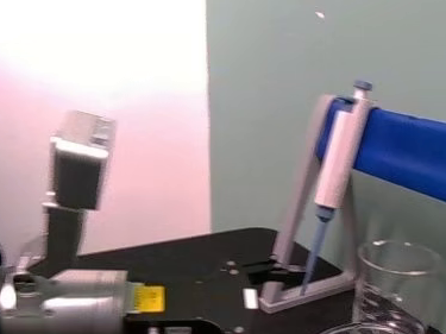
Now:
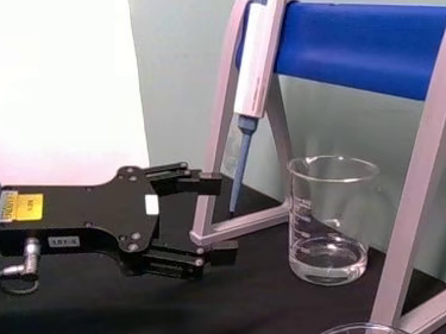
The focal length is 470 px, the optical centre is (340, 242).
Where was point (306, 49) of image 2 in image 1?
[386, 154]
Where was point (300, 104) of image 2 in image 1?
[366, 186]
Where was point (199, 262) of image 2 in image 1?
out of view
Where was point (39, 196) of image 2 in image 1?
[161, 289]
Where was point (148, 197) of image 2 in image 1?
[247, 291]
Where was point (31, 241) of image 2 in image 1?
[153, 330]
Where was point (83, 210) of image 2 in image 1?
[196, 303]
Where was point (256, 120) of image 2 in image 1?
[333, 210]
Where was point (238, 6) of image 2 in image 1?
[322, 103]
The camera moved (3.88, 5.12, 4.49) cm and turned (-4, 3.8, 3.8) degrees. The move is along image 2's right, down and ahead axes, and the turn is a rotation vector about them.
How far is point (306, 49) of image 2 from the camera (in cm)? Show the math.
Match in image 1: (386, 154)
Lens distortion: small
With the camera's turn undone = (386, 154) rotated by (4, -3.8, -3.8) degrees = (348, 118)
Shift in y = 118 - 49 = 69 px
Pixels from centre = 118 - 242 = -124 px
Depth = (focal length * move down - pixels from centre * move ahead) / shift = (470 * 5.12 - (-124) * 4.49) / 69 = (2406.4 - (-556.76)) / 69 = 2963.16 / 69 = 42.9 cm
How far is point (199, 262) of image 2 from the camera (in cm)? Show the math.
Match in image 1: out of view, so can't triangulate
Depth: about 31.2 cm
